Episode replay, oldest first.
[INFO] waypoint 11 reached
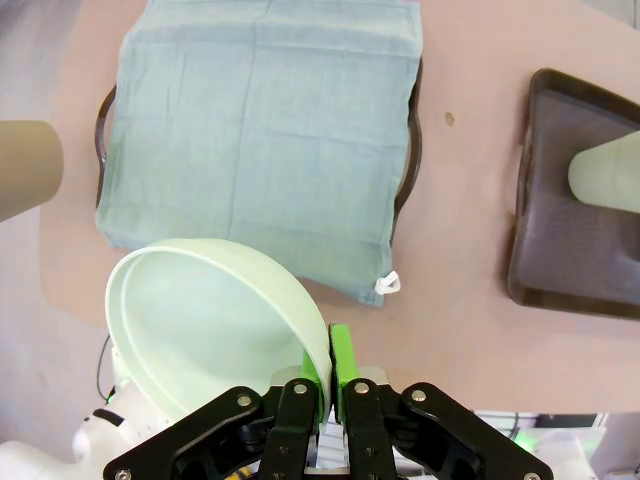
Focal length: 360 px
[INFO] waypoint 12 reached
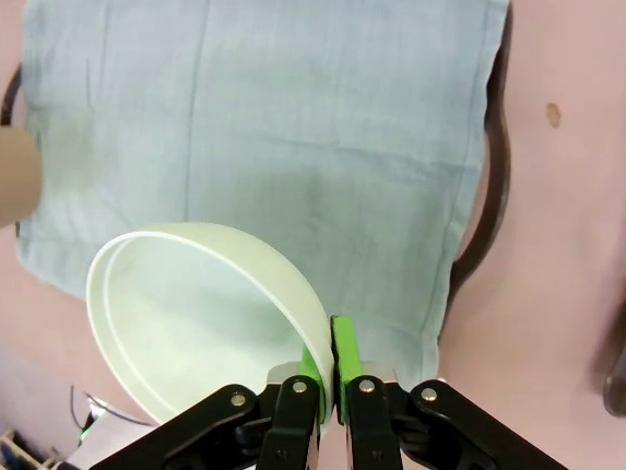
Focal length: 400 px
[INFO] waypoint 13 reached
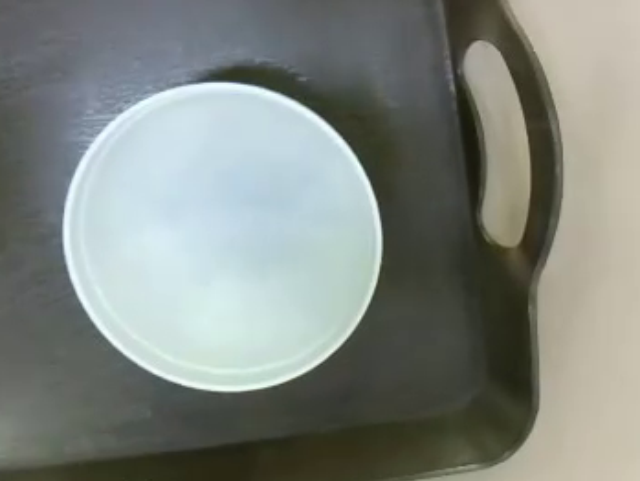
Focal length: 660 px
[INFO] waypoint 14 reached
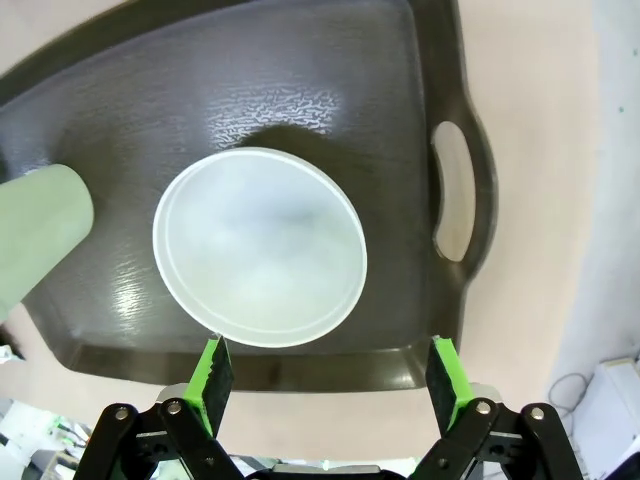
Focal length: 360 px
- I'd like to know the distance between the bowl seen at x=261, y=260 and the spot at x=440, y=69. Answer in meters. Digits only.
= 0.157
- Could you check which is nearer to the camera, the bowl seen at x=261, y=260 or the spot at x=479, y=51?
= spot at x=479, y=51
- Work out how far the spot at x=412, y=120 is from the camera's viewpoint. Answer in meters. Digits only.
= 0.195
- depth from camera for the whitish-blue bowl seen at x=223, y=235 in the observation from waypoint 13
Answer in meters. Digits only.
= 0.278
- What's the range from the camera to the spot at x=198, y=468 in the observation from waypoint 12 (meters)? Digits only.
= 0.088
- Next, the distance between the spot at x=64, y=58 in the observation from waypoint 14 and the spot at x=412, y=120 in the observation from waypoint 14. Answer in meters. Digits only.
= 0.236
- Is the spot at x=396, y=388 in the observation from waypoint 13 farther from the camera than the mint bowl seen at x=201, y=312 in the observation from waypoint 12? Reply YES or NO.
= YES
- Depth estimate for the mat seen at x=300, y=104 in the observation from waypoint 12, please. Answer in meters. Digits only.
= 0.244
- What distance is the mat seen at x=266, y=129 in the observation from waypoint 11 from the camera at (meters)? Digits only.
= 0.408
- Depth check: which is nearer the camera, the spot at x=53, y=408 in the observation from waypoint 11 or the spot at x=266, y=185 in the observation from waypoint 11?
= spot at x=266, y=185 in the observation from waypoint 11
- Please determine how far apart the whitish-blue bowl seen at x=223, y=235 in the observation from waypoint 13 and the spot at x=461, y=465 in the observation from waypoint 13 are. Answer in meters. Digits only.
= 0.150
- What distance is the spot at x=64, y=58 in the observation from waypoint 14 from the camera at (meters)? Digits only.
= 0.181
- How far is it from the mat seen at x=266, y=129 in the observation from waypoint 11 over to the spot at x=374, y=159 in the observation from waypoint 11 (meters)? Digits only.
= 0.130
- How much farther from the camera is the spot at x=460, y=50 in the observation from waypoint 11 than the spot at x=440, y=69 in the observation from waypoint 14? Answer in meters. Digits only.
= 0.206
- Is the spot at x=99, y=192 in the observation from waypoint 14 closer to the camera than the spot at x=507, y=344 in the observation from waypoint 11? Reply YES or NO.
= YES
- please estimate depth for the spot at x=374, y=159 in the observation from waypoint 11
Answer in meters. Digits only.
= 0.397
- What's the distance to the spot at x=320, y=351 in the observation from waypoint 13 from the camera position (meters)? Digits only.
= 0.242
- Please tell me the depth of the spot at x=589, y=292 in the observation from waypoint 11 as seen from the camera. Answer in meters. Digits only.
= 0.386
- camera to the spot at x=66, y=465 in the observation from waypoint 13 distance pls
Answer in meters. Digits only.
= 0.326
